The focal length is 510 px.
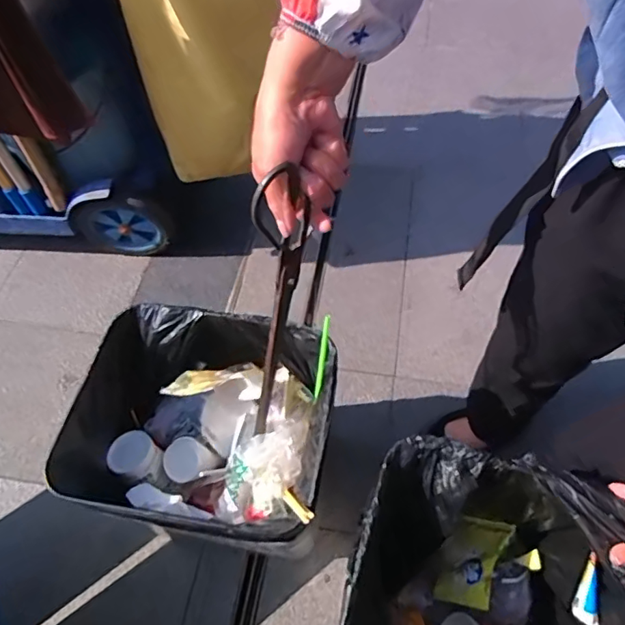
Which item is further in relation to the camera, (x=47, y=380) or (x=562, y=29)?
(x=562, y=29)

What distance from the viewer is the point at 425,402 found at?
1043mm

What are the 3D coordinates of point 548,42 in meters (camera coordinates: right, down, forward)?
(0.719, -0.822, 1.427)

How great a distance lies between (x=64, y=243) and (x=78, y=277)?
0.103m

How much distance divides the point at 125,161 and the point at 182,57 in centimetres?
41.5

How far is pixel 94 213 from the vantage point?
1.136m

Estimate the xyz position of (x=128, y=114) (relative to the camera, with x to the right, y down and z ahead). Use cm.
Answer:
(-38.5, -42.4, 107.5)

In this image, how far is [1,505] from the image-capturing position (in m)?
0.999

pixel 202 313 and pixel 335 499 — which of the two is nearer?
pixel 202 313

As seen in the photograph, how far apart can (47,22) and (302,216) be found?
719mm

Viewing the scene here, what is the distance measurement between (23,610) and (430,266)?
99.7 cm

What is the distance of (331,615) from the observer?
2.918ft

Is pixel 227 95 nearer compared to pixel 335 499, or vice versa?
pixel 227 95

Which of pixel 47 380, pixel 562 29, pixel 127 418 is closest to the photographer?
pixel 127 418

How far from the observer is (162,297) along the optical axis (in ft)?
3.965

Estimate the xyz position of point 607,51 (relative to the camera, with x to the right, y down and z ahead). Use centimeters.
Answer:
(15.9, -14.1, 25.1)

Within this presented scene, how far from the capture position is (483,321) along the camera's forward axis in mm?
1113

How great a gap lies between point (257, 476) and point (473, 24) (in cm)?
137.8

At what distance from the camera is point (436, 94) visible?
147.6 cm

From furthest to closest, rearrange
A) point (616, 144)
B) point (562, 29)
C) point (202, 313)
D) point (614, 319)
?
point (562, 29) > point (202, 313) > point (614, 319) > point (616, 144)

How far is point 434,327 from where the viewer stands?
1.128 metres

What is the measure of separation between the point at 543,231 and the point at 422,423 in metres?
0.559

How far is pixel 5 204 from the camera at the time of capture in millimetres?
1187
